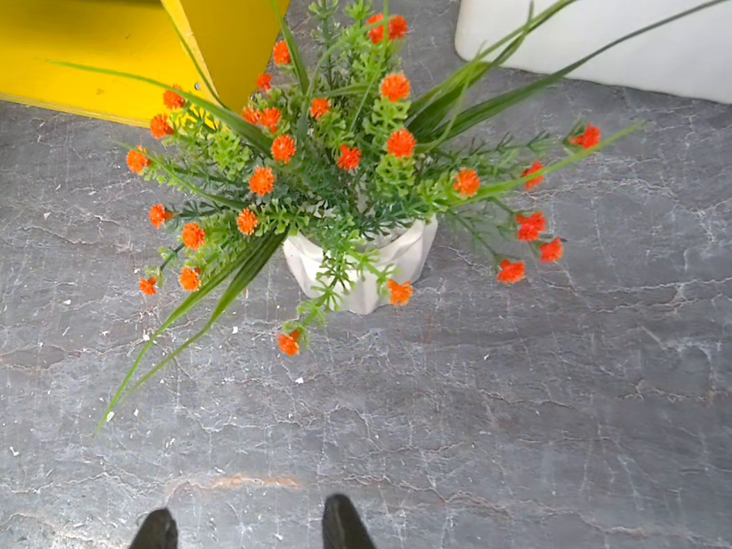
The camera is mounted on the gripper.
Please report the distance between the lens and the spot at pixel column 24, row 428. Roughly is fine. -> Approx. 11 in
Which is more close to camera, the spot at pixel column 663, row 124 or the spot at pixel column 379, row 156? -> The spot at pixel column 379, row 156
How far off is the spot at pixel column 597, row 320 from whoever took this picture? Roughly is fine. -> Approx. 12 in
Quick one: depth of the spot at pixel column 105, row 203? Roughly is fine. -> Approx. 13 in
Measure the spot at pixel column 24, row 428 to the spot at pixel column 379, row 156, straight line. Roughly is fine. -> Approx. 12 in
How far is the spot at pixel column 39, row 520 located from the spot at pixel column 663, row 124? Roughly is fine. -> Approx. 18 in
